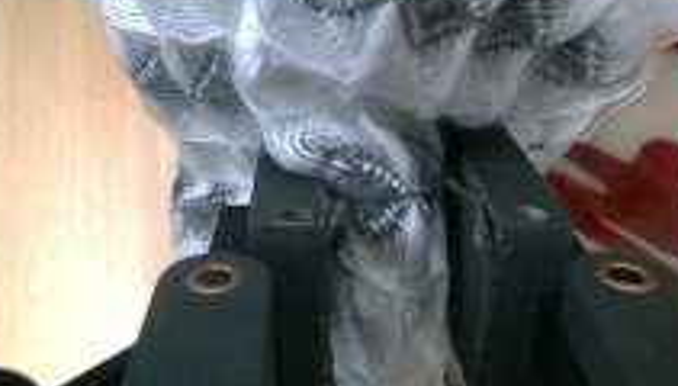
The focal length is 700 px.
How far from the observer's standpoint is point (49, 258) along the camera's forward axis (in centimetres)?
20.0

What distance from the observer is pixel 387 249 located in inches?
3.27

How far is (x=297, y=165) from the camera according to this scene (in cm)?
8.4

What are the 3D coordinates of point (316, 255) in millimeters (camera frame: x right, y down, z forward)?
(-2, 7, 76)

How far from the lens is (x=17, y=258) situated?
203 mm

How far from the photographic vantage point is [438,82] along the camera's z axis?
79mm

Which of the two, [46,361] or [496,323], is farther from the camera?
[46,361]

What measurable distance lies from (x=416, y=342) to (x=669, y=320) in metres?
0.031

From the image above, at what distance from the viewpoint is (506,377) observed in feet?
0.268

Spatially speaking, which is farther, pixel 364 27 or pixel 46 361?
pixel 46 361

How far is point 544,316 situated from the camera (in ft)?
0.254

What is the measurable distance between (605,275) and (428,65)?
29 millimetres

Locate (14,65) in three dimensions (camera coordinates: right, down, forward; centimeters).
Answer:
(-10.9, -4.3, 22.9)

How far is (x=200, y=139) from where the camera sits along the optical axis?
0.321ft

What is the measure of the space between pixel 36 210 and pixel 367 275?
0.503 feet

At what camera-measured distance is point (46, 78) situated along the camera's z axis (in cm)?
22.3

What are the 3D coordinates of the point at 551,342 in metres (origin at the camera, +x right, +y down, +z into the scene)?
(0.023, 0.016, 0.078)

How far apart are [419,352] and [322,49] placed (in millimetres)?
40

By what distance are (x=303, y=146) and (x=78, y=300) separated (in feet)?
0.442

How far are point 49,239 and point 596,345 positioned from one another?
17.4 cm
